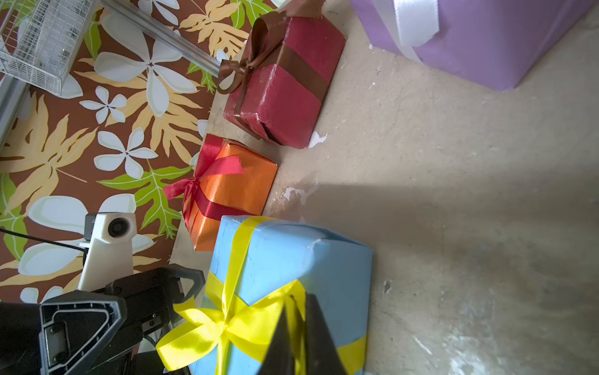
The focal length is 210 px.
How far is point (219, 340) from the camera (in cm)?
13.6
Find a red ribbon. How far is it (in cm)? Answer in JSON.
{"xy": [211, 166], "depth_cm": 27.9}
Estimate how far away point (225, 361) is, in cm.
13.7
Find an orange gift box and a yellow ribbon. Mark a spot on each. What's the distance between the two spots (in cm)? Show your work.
Orange gift box: at (227, 188), depth: about 26.9 cm
Yellow ribbon: at (242, 324), depth: about 12.3 cm
Gap across the image: about 9.3 cm
Depth gap = 26.9 - 12.3 = 14.6 cm
Distance = sqrt(gap across the image^2 + depth gap^2) = sqrt(9.3^2 + 14.6^2) = 17.3 cm
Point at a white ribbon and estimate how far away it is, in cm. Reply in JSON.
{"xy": [410, 17], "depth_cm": 11.3}
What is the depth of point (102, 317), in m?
0.180
